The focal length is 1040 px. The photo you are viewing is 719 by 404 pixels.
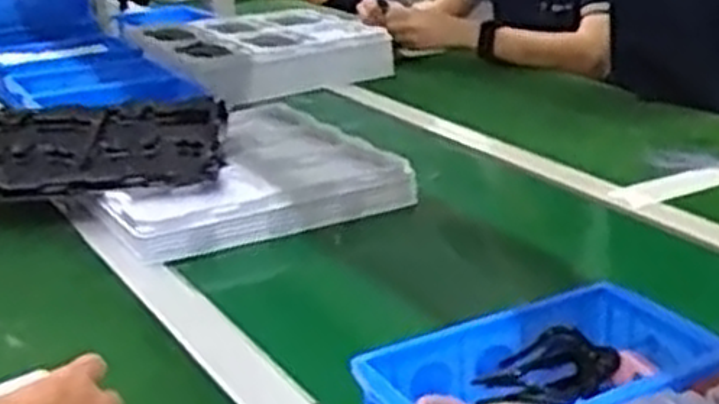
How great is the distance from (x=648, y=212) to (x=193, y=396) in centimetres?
50.2

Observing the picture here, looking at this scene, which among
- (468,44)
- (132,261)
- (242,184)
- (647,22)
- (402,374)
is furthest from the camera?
(468,44)

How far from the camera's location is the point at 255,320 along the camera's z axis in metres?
1.02

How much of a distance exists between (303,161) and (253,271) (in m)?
0.18

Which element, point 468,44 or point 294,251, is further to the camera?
point 468,44

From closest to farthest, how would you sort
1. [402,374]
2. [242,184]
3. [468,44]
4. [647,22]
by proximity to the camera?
[402,374] → [242,184] → [647,22] → [468,44]

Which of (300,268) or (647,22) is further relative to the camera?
(647,22)

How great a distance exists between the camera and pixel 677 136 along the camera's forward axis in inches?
48.37

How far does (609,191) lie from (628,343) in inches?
15.63

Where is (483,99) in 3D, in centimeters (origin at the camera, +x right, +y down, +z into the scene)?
(19.2, -15.9, 160.5)

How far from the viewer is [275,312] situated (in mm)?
1025

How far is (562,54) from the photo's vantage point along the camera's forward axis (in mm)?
1660

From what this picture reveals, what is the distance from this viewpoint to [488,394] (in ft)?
2.18

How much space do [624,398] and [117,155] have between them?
28.88 inches

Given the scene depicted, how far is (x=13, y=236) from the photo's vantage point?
3.515ft

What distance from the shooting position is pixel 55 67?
1.53m

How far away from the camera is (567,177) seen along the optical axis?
1.09 m

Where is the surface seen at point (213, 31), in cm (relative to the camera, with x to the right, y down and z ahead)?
(-23.4, -27.6, 171.1)

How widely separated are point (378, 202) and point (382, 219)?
0.83 inches

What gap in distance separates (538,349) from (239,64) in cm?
98.2

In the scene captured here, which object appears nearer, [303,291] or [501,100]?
[303,291]

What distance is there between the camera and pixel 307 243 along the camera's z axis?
3.374ft

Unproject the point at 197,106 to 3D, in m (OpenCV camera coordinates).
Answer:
(-0.183, -0.109, 1.209)
